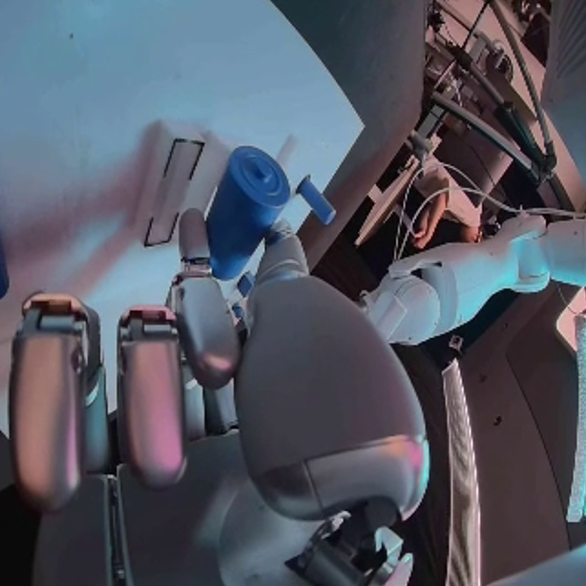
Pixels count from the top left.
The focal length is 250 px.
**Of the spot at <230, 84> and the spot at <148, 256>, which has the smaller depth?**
spot at <230, 84>

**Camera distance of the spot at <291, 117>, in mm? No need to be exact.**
165

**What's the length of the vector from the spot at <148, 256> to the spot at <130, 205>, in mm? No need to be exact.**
43

